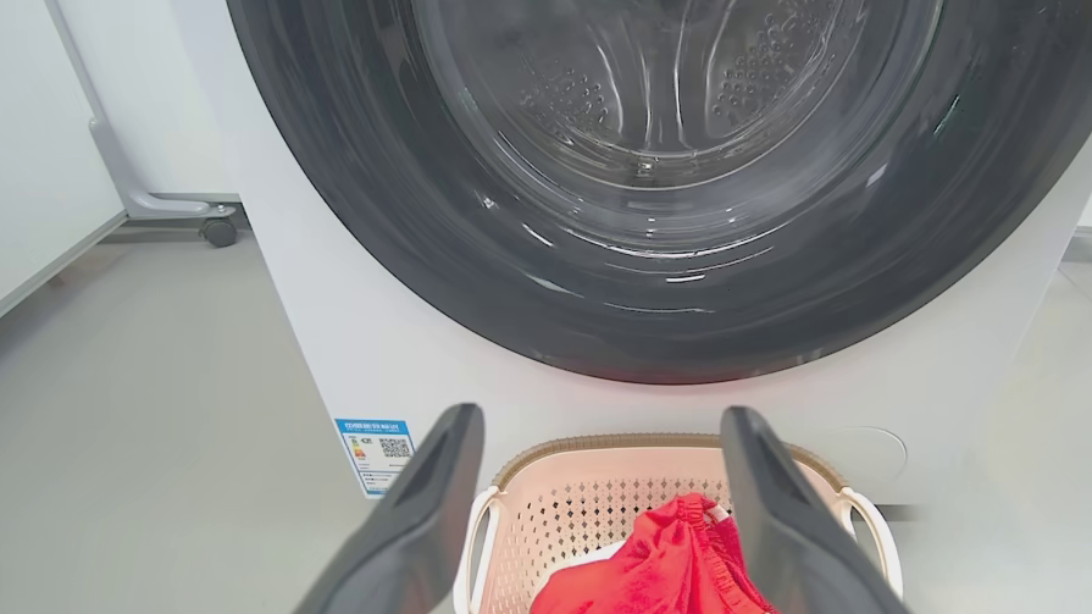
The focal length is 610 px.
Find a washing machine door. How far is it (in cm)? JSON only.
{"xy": [687, 324], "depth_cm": 41.0}
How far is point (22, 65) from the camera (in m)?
0.815
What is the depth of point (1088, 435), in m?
0.696
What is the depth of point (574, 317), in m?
0.414
